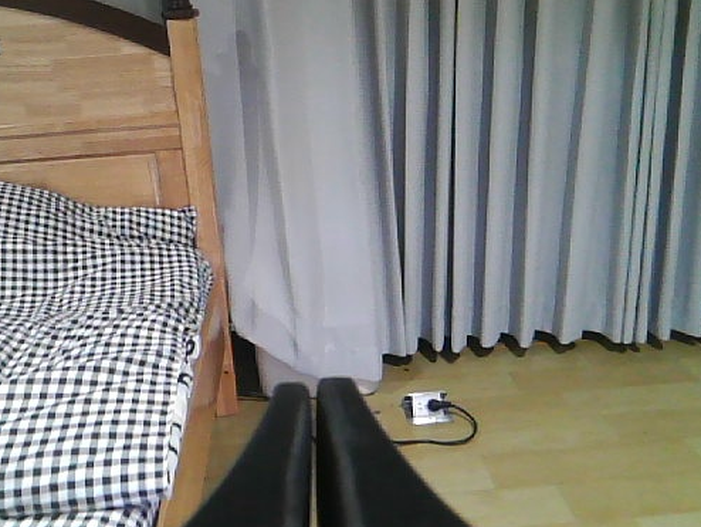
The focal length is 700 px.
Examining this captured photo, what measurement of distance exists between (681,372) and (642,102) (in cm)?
76.8

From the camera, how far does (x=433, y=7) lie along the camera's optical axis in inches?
72.51

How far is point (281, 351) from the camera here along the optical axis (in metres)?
1.851

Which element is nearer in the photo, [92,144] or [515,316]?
[92,144]

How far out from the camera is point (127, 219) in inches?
65.24

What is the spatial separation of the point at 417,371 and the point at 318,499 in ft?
6.697

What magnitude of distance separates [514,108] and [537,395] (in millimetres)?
789

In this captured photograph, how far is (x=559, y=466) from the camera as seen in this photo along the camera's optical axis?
5.542 ft

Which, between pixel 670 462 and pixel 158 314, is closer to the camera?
pixel 158 314

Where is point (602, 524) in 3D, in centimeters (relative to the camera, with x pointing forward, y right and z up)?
(150.9, 51.7, -53.8)

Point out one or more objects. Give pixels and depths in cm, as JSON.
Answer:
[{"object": "headboard", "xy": [27, 100], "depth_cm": 160.2}]

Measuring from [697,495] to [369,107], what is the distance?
118.1 cm

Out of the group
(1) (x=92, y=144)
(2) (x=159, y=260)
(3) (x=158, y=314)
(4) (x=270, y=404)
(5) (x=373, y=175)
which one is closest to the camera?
(4) (x=270, y=404)

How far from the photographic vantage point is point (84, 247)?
5.032ft

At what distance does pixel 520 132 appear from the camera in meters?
1.998

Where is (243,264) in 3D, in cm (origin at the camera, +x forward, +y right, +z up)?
(184.3, -28.2, -0.4)

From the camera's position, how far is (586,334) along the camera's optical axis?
7.548 ft

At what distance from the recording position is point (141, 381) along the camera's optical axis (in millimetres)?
984
